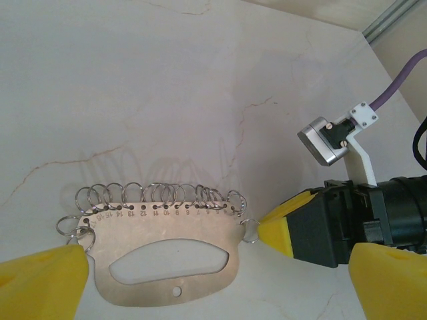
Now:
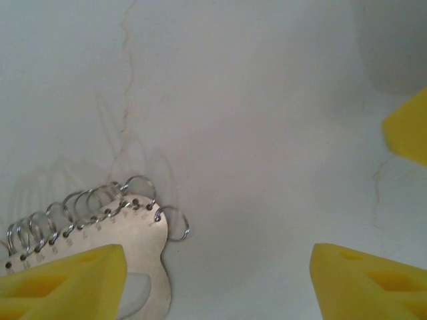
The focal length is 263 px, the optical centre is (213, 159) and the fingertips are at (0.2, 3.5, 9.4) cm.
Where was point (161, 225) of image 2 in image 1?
[242, 227]
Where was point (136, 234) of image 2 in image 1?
[228, 226]
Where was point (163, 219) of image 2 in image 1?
[244, 225]
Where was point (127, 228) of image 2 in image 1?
[224, 220]
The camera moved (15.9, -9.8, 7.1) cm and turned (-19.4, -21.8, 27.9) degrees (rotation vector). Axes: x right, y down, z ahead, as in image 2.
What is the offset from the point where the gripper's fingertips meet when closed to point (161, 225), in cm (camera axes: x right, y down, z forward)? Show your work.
In image 1: (242, 227)
Lens distortion: small
Without the rotation = (242, 227) rotated by (19.4, 21.8, -27.9) degrees = (359, 91)
Parallax in x = 359 − 161 = 198 px
Pixels from centre = 359 − 213 = 146 px
Depth = (focal length × move right − pixels from centre × move ahead) ÷ parallax = (263 × 15.9 − 146 × 7.1) ÷ 198 = (4181.7 − 1036.6) ÷ 198 = 3145.1 ÷ 198 = 15.9 cm
Right of the camera = (x − centre x) × depth ÷ focal length = (161 − 213) × 15.9 ÷ 263 = -3.1 cm
Down from the camera = (y − centre y) × depth ÷ focal length = (225 − 159) × 15.9 ÷ 263 = 4.0 cm
Offset = (right, down, depth) − fingertips = (-3.1, 4.0, 15.9) − (0.2, 3.5, 9.4) = (-3.3, 0.5, 6.5) cm
If I closed now, would that point be between the fingertips? no
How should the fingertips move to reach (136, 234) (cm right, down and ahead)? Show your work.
In image 1: (228, 226)
Lens distortion: small
Without the rotation = (228, 226) rotated by (19.4, 21.8, -27.9) degrees = (343, 98)
Parallax in x = 343 − 136 = 207 px
Pixels from centre = 343 − 213 = 130 px
Depth = (focal length × move right − pixels from centre × move ahead) ÷ parallax = (263 × 15.9 − 130 × 7.1) ÷ 207 = (4181.7 − 923) ÷ 207 = 3258.7 ÷ 207 = 15.7 cm
Right of the camera = (x − centre x) × depth ÷ focal length = (136 − 213) × 15.7 ÷ 263 = -4.6 cm
Down from the camera = (y − centre y) × depth ÷ focal length = (234 − 159) × 15.7 ÷ 263 = 4.5 cm
Offset = (right, down, depth) − fingertips = (-4.6, 4.5, 15.7) − (0.2, 3.5, 9.4) = (-4.8, 1.0, 6.3) cm
If I closed now, would that point be between the fingertips? no
